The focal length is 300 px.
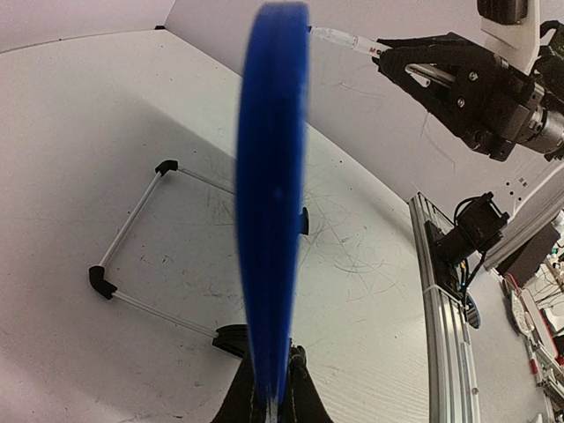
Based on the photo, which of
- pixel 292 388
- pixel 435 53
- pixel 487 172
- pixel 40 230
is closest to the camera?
pixel 292 388

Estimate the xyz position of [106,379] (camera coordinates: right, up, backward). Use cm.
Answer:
(-10.4, -10.7, -14.4)

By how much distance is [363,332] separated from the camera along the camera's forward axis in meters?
0.291

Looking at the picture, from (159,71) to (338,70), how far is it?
1.178 feet

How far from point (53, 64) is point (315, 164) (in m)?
0.438

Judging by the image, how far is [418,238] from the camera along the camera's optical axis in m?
0.538

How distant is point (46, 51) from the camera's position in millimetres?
309

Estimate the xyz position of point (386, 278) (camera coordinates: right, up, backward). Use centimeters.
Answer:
(15.3, -9.9, -38.4)

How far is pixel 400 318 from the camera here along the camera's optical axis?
341 mm

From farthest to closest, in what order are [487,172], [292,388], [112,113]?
[487,172] > [112,113] > [292,388]

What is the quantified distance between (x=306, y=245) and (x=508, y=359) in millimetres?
520

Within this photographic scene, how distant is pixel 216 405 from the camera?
0.556 feet

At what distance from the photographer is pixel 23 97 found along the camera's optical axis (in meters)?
0.242

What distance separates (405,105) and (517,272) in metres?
0.968

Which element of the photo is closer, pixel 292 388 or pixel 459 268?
pixel 292 388

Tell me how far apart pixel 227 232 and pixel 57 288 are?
16.6 centimetres

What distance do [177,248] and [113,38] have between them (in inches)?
17.64

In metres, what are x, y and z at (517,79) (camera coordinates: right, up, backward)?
(0.157, 0.081, -0.138)

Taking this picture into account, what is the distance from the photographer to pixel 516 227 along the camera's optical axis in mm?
617

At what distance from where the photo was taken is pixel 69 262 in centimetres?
17.9

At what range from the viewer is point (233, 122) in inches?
17.61

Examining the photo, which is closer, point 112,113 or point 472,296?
point 112,113
